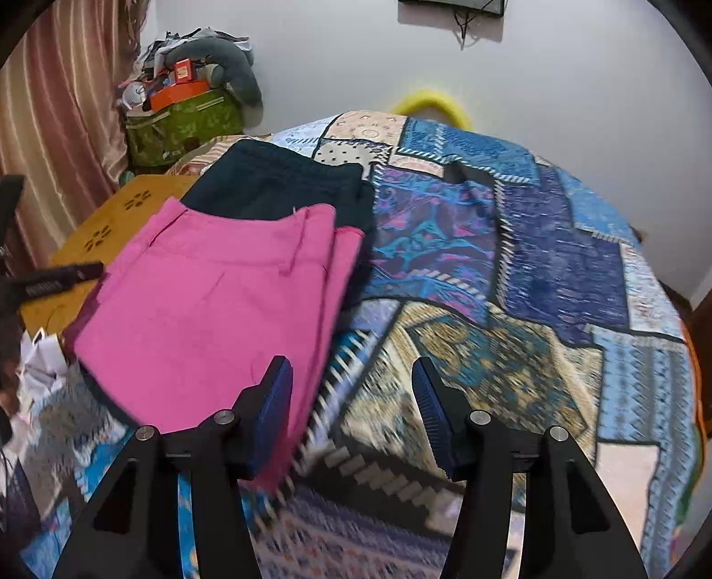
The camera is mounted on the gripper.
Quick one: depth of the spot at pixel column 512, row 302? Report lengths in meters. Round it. 0.26 m.
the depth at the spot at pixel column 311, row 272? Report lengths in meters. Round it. 0.16 m.
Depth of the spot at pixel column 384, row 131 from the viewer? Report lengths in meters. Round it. 0.44 m.
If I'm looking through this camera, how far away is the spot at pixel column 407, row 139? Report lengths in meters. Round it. 0.43 m.
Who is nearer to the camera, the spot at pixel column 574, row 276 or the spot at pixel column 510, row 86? The spot at pixel column 574, row 276.
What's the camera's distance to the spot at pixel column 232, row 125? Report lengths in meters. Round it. 1.20 m.
